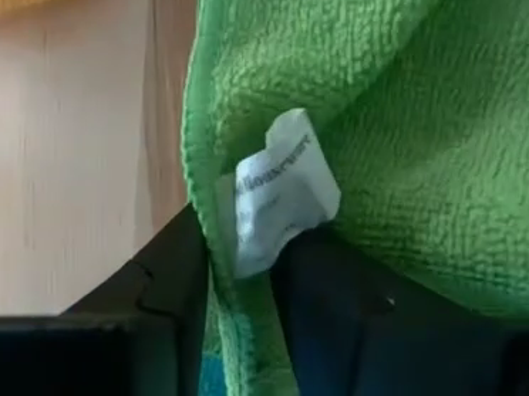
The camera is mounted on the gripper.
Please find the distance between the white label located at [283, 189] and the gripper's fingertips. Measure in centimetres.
That's about 3.0 centimetres.
